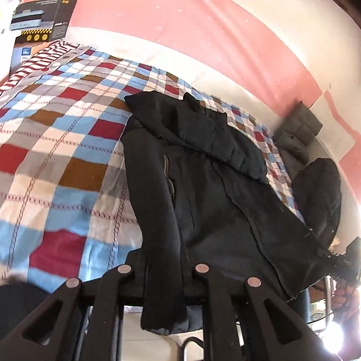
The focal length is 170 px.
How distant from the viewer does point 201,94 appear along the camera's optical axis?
86.8 cm

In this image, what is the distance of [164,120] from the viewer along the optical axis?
14.90 inches

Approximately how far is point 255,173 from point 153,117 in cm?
29.7

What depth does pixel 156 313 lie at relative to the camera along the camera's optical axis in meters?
0.06

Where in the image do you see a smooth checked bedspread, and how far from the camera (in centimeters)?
(34, 155), 21.0 centimeters

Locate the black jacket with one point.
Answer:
(209,194)

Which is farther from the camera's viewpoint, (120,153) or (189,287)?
(120,153)

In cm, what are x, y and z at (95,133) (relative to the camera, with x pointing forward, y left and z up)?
(32.8, 18.1, 10.5)

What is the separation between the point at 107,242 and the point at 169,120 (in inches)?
11.76

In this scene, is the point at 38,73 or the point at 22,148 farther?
the point at 38,73

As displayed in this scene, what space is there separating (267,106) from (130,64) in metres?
0.88

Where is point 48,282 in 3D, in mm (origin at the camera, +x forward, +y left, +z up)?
(134, 160, -125)

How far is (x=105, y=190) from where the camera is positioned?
26.0 centimetres

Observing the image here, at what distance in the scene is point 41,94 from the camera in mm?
301

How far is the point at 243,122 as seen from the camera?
95.3cm

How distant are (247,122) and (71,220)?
1062mm

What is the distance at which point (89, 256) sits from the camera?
18.3 cm

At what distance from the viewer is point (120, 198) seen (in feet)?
0.88

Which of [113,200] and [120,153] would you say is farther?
[120,153]
